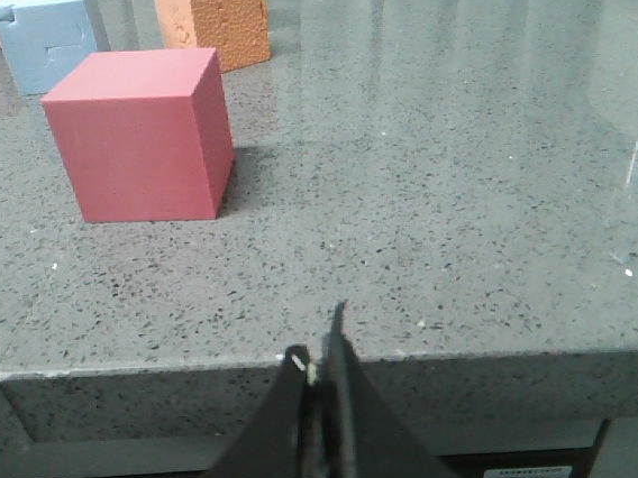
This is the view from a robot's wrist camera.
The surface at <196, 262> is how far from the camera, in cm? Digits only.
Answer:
23
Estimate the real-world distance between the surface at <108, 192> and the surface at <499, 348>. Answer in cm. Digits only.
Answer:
17
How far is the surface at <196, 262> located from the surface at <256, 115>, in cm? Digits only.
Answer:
15
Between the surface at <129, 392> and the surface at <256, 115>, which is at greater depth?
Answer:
surface at <256, 115>
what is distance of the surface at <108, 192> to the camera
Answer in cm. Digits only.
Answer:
25
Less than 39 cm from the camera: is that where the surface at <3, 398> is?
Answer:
Yes.
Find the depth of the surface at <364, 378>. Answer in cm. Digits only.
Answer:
10
